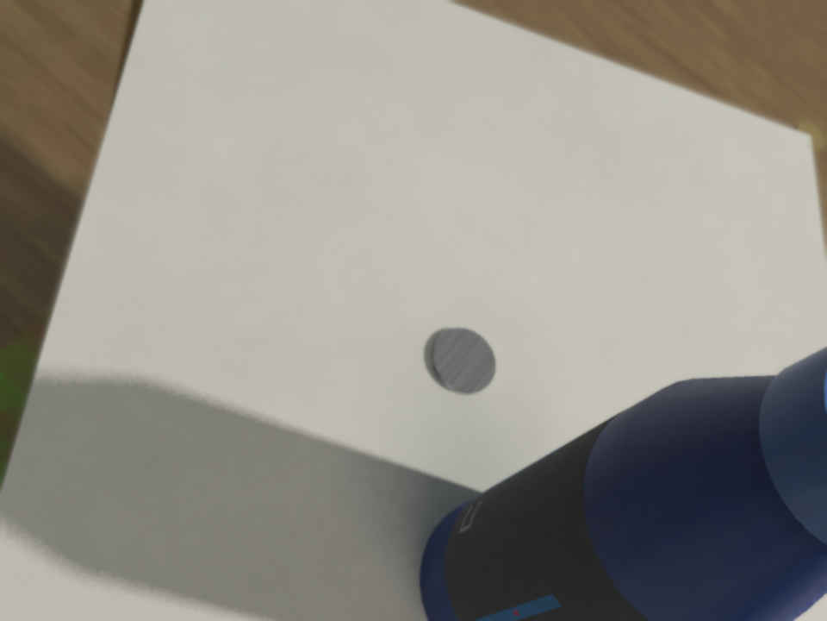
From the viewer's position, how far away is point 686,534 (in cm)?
15.0

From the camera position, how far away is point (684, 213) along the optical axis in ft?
1.04

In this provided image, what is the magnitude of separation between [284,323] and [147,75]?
77 millimetres

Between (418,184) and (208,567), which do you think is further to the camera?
(418,184)

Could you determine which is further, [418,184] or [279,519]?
[418,184]

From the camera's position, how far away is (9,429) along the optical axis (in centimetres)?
61.3

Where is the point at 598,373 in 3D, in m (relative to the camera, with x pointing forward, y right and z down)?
(0.276, 0.052, 0.018)

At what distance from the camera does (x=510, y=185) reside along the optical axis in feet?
0.96

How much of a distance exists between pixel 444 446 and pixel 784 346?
0.412 feet

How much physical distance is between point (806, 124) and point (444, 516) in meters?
0.21

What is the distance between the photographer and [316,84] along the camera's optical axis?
0.921ft

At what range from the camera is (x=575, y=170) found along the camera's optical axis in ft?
1.00

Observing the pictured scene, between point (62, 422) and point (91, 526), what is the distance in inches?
0.94

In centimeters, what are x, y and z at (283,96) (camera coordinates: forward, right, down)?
(27.5, -3.6, -6.0)

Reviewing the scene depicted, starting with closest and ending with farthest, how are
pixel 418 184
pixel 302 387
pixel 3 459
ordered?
1. pixel 302 387
2. pixel 418 184
3. pixel 3 459

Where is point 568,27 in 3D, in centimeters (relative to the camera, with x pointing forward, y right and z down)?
(187.7, 29.6, -53.9)

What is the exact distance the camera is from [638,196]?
311mm

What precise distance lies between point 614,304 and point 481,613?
115 mm

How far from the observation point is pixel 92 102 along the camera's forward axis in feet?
4.67

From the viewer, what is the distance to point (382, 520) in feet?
0.77

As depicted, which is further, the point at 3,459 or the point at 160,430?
the point at 3,459

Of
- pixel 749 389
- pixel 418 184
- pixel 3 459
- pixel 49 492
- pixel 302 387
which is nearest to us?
pixel 749 389

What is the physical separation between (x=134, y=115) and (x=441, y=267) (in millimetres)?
90
